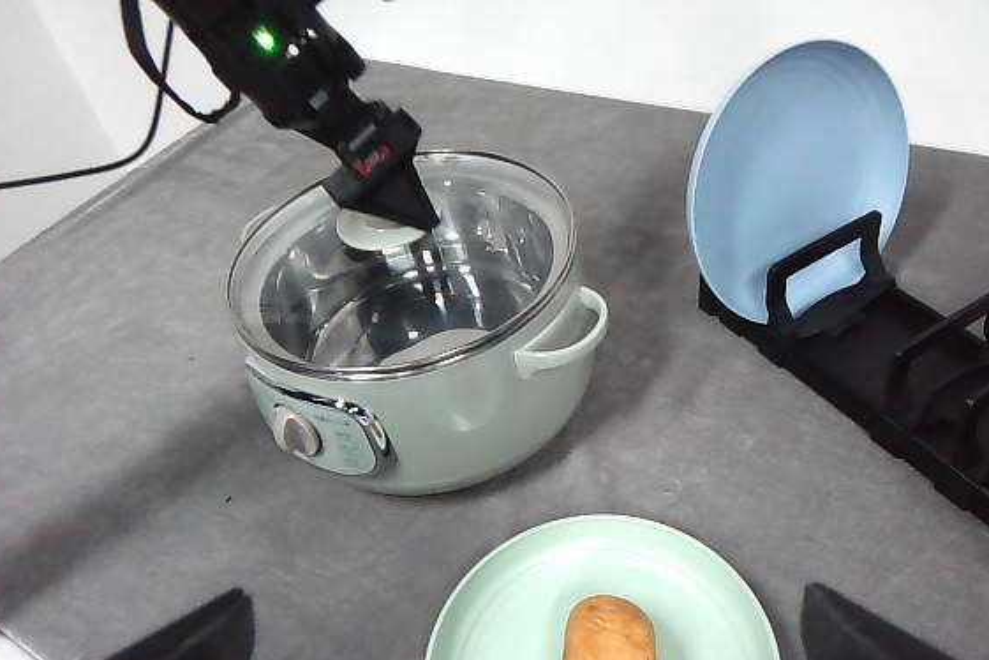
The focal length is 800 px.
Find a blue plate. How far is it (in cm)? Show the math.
Location: (804, 149)
Opposite edges: (692, 239), (900, 103)
Span in the image = sqrt((900 - 692)^2 + (239 - 103)^2) = 249 px
Real span ≈ 18.9 cm
Distance from the camera = focal length * real span / span in the image = 800 * 18.9 / 249 = 60.7 cm
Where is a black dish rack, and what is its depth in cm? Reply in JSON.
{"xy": [968, 410], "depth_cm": 47.8}
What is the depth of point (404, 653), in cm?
49.6
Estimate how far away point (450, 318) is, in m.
0.64
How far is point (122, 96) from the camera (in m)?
1.44
